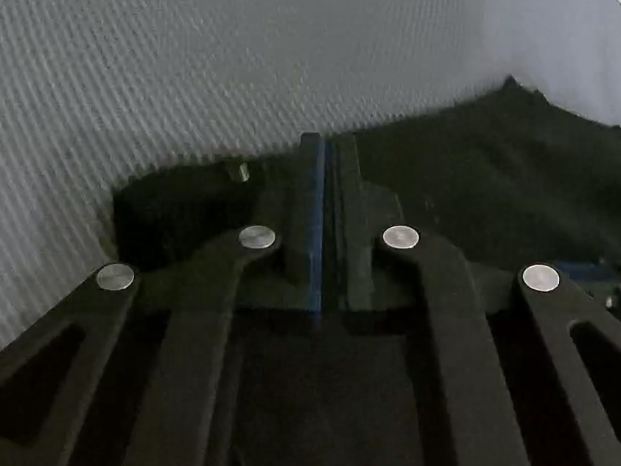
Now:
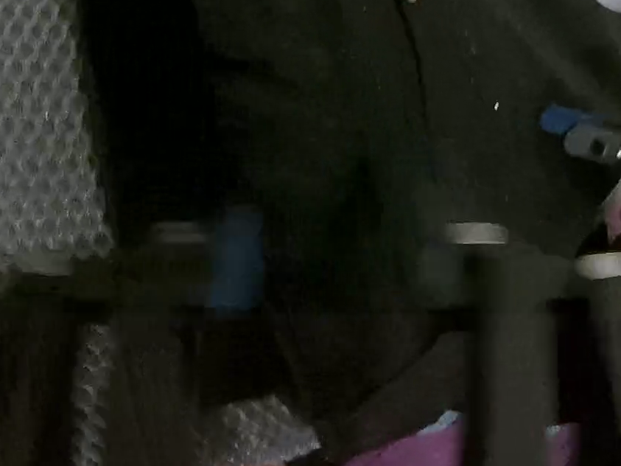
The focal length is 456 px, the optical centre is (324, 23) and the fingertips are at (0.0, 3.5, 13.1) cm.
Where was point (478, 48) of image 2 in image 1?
[474, 242]
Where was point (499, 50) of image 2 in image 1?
[498, 231]
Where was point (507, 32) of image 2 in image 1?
[507, 212]
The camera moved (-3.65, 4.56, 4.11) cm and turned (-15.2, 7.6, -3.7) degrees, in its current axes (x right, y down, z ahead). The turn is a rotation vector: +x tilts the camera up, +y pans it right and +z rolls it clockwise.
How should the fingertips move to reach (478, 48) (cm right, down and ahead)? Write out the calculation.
Match in image 1: (474, 242)
Lens distortion: too large to triangulate
Depth by eye ≈ 23.3 cm
Right of the camera ≈ 8.2 cm
Down from the camera ≈ 1.3 cm
From the fingertips = (right, down, depth) - fingertips = (8.2, 1.3, 23.3) - (0.0, 3.5, 13.1) = (8.2, -2.2, 10.2) cm
Is that point where the fingertips would close? no
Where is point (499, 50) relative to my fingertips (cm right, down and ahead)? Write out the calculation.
Match in image 1: (498, 231)
Lens distortion: too large to triangulate
Depth by eye ≈ 25.4 cm
Right of the camera ≈ 10.3 cm
Down from the camera ≈ 1.6 cm
From the fingertips = (right, down, depth) - fingertips = (10.3, 1.6, 25.4) - (0.0, 3.5, 13.1) = (10.3, -1.9, 12.3) cm
Is that point where the fingertips would close? no
